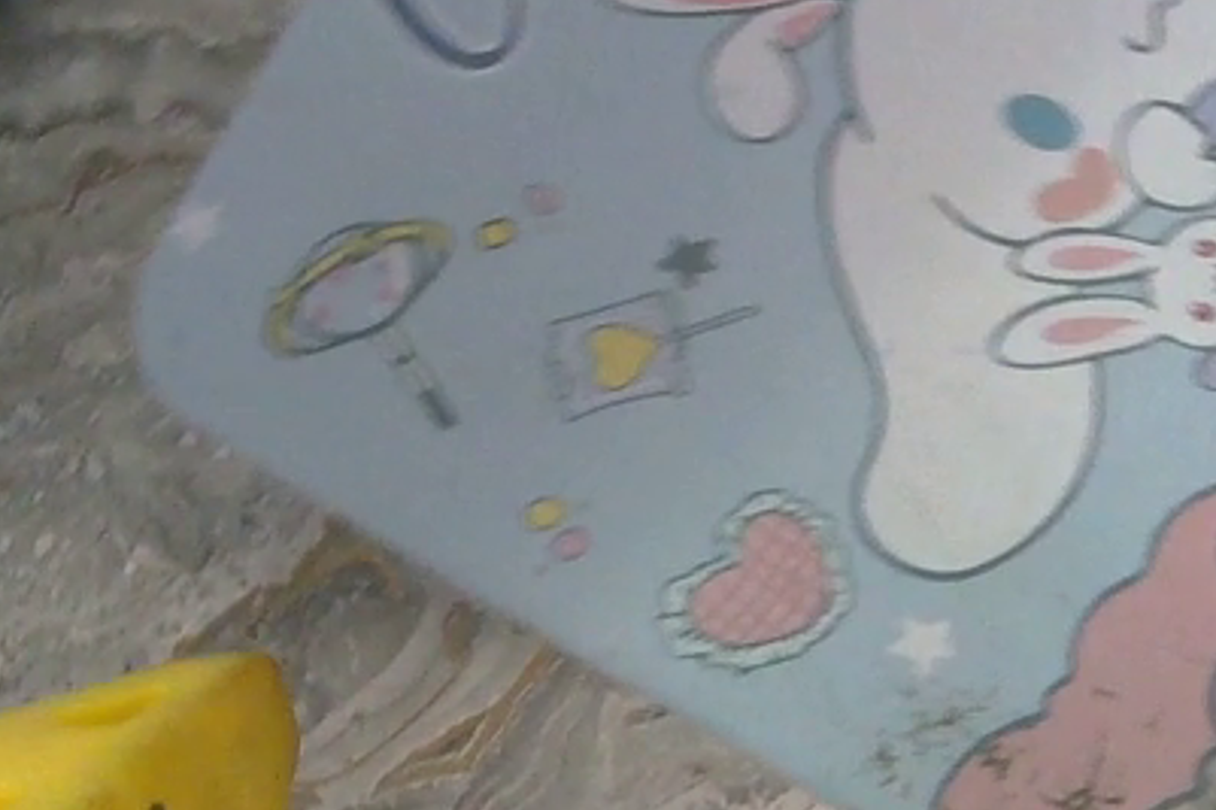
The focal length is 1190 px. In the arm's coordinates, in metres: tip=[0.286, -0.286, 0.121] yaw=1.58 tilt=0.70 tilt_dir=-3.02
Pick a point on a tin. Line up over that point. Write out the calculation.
Tin: pixel (926, 150)
Going straight down, the gripper lands at: (801, 687)
Gap right in the picture ≈ 0.015 m
Gap up in the picture ≈ 0.055 m
Picture right, in the arm's axes = (cos(yaw), sin(yaw)) = (cos(1.58), sin(1.58)) = (-0.009, 1.000)
Picture up, in the arm's axes = (-sin(yaw), cos(yaw)) = (-1.000, -0.009)
Move = gap right × picture right + gap up × picture up = 0.015 × (-0.009, 1.000) + 0.055 × (-1.000, -0.009) = (-0.055, 0.015) m
New position = tip + move = (0.286, -0.286) + (-0.055, 0.015) = (0.231, -0.271) m
Length of the move = √((-0.055)² + 0.015²) = 0.057 m
Lined up to begin with (within 0.02 m)? 0.057 ≥ 0.02, so no
